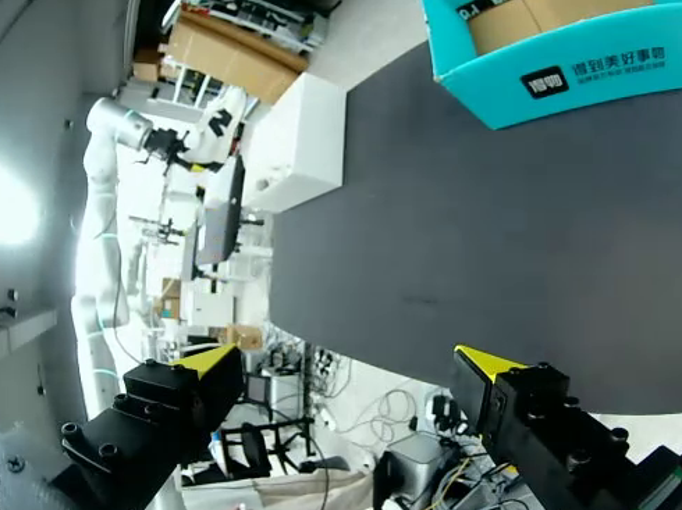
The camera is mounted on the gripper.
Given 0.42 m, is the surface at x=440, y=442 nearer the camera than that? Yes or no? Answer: No
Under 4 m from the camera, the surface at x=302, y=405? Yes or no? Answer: Yes
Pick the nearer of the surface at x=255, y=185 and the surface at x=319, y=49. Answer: surface at x=255, y=185
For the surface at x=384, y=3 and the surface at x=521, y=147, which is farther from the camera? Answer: surface at x=384, y=3
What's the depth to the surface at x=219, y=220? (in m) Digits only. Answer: 1.91
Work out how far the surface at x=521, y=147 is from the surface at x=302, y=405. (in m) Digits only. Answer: 2.23
